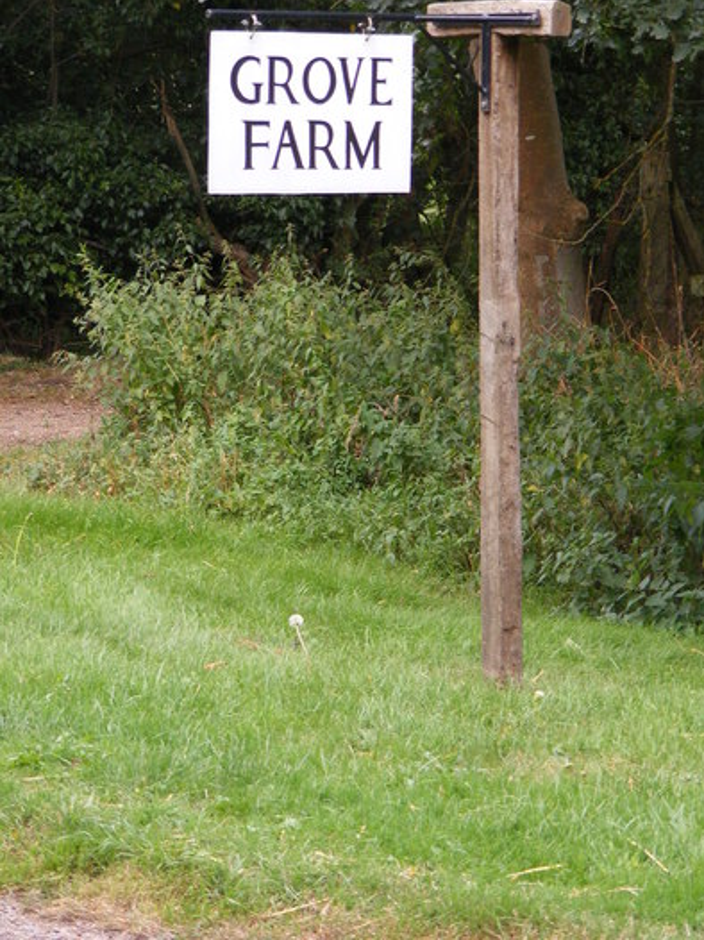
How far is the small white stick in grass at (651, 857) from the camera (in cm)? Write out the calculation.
Edge pixels: (627, 839), (668, 875)
Physical span: about 14.9 cm
Span in the image = sqrt((668 - 627)^2 + (875 - 839)^2) = 55 px
Focal length: about 3250 px
Distance = focal length * physical span / span in the image = 3250 * 14.9 / 55 = 880.5 cm
